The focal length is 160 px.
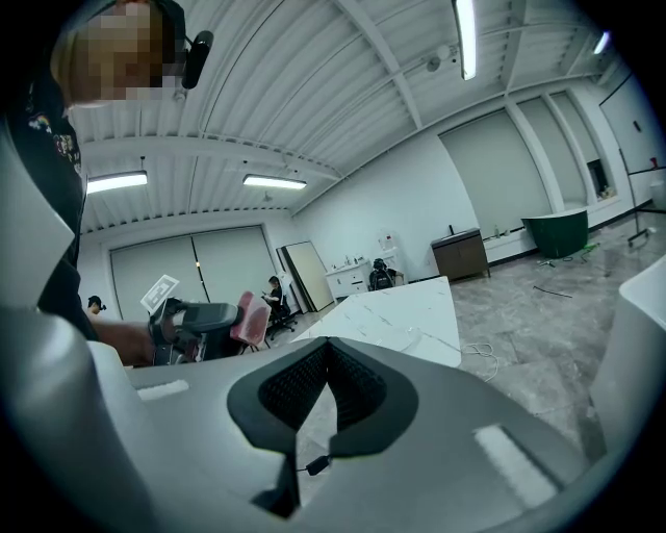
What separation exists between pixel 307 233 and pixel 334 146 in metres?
2.56

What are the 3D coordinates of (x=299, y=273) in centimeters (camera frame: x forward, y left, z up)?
(391.4, 81.2, -27.2)

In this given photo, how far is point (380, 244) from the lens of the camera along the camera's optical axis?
3.03 m

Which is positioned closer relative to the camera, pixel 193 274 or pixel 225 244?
pixel 193 274

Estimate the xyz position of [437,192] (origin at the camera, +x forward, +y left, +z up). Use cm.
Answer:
(236.0, -190.3, 126.3)

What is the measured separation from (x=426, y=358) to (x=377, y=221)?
3.17 metres

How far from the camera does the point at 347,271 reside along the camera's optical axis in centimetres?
342.4

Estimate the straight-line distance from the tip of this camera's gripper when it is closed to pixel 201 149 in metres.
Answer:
2.32

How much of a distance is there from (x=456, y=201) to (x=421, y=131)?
1.47 metres

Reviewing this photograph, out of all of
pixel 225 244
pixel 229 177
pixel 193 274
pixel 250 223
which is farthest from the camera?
pixel 250 223

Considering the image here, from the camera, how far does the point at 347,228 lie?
3705mm

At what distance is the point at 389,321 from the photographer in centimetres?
60.7

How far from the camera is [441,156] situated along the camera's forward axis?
2133 mm

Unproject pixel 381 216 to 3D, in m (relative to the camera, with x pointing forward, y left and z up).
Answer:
(3.125, -1.047, 0.973)

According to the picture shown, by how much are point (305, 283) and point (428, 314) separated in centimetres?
352.3

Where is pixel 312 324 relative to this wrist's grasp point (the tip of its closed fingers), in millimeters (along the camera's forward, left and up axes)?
(2890, 363, -1179)

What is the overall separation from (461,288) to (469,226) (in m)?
1.12

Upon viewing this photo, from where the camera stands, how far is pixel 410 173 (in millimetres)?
2558

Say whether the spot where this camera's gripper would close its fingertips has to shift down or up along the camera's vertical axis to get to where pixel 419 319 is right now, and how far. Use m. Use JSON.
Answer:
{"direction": "down", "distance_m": 0.159}

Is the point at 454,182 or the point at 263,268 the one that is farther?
the point at 263,268

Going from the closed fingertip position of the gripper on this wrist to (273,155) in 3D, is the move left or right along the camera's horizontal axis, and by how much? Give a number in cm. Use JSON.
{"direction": "left", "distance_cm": 88.1}

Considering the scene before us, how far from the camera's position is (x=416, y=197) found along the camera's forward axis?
102.69 inches

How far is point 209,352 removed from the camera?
0.576 feet

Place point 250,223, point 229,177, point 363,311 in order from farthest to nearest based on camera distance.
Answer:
point 250,223 → point 229,177 → point 363,311

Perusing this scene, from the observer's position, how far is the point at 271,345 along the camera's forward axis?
101.40 inches

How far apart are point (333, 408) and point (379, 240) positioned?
2.76 m

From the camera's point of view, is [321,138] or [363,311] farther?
[321,138]
